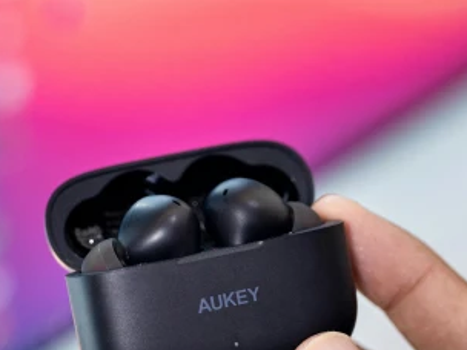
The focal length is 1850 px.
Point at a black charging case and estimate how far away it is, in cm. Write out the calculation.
Location: (200, 290)
Edges: (68, 281), (354, 284)
Apparent size = sqrt((354 - 68)^2 + (284 - 281)^2) = 286 px
Actual size ≈ 6.0 cm
Depth = focal length * actual size / apparent size = 1850 * 6.0 / 286 = 38.8 cm
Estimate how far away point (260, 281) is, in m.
0.39
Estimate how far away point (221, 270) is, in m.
0.39
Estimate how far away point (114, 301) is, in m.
0.39
